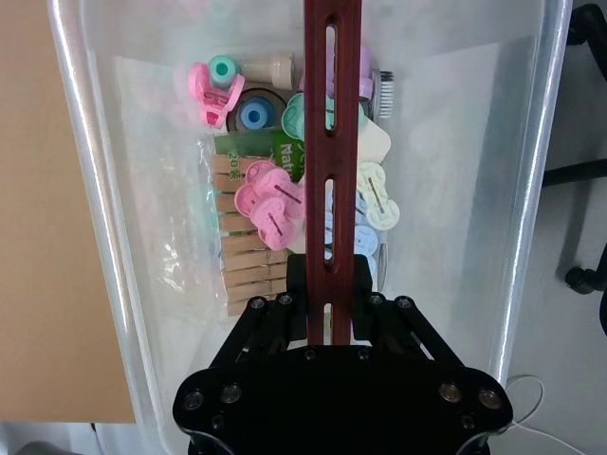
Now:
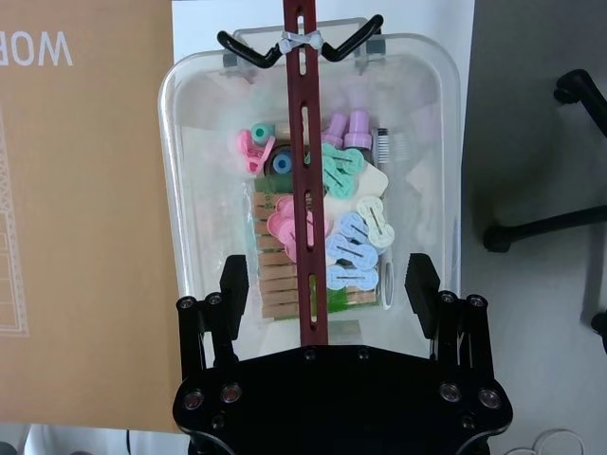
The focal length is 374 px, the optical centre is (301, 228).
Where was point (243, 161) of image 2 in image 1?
[197, 110]
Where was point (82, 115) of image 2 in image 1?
out of view
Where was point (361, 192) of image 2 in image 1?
[358, 158]
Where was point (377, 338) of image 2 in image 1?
hidden
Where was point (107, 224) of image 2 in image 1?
[22, 191]
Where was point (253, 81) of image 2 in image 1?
out of view
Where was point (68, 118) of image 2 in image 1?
out of view
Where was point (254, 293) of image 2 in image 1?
[218, 287]
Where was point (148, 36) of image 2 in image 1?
out of view
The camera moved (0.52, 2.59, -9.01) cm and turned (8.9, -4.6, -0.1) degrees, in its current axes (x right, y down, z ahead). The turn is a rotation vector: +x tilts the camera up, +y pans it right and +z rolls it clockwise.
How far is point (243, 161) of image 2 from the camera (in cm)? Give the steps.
Match in image 1: (197, 110)
Lens distortion: small
Corrected for the turn = (197, 110) rotated by (-8.9, 4.6, 0.1) degrees = (232, 173)
Parallax in y = 173 - 161 = 12 px
Pixels from centre = 173 - 228 = -55 px
Depth = (focal length * move down - pixels from centre * move ahead) / parallax = (374 * 2.59 - (-55) * (-9.01)) / 12 = (968.66 - 495.55) / 12 = 473.11 / 12 = 39.4 cm
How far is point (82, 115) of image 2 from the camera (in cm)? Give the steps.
Match in image 1: out of view, so can't triangulate
Estimated depth: about 43.9 cm
